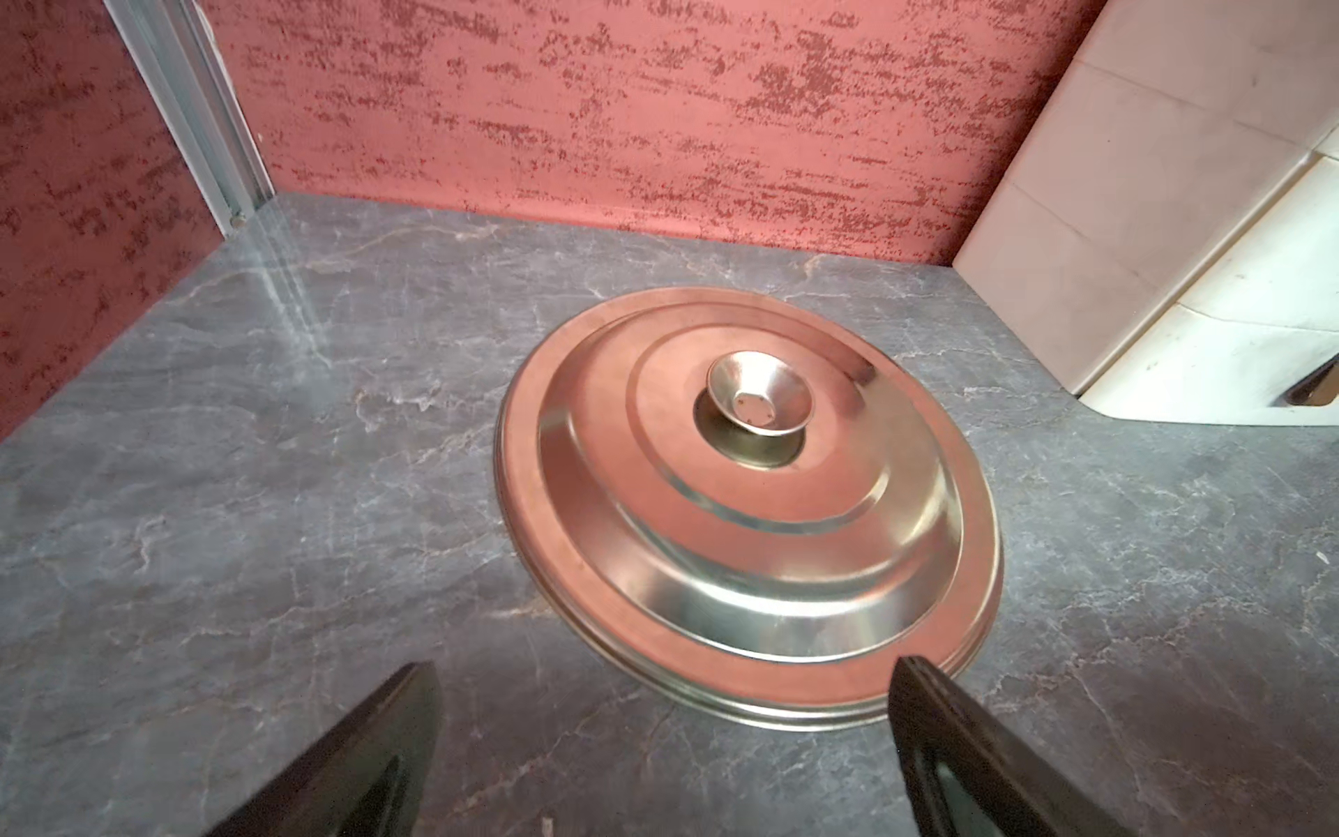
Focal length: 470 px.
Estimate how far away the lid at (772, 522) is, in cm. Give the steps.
True size ≈ 24.8 cm
Edge pixels: (523, 365), (975, 649)
Size in pixels = sqrt((975 - 523)^2 + (649 - 365)^2) = 534 px
Distance from the camera = focal length * true size / size in pixels = 470 * 24.8 / 534 = 21.8 cm
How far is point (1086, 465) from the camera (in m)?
0.287
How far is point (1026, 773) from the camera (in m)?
0.064
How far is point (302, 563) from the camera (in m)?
0.183
